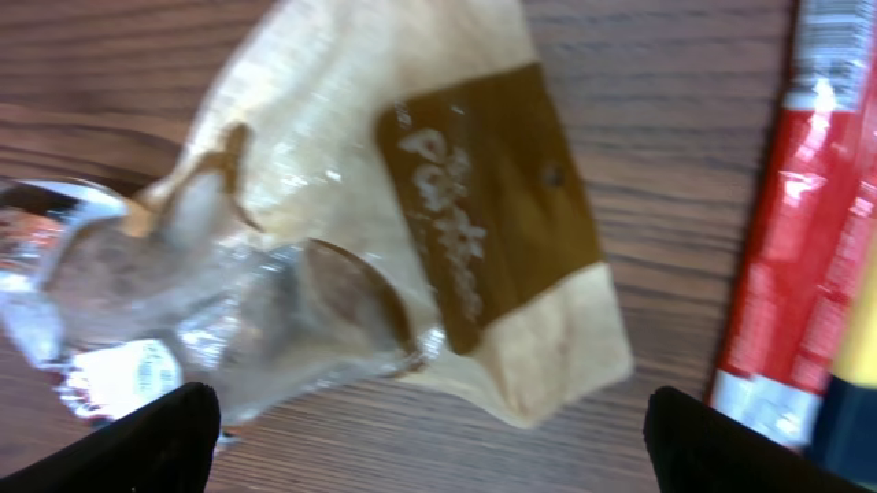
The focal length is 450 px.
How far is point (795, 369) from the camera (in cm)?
13.7
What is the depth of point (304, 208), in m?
0.126
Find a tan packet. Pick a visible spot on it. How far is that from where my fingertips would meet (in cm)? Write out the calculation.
Where the fingertips would meet: at (433, 407), depth ≈ 9.5 cm
Tan packet: at (406, 163), depth ≈ 11.4 cm
Ahead = object depth − fingertip depth = 11.4 − 9.5 = 1.9 cm
Right of the fingertips ≈ -0.7 cm
Down from the fingertips ≈ -5.6 cm
Distance = √(ahead² + right² + down²) = √(1.9² + (-0.7)² + (-5.6)²) = 6.0 cm
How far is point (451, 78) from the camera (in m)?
0.117
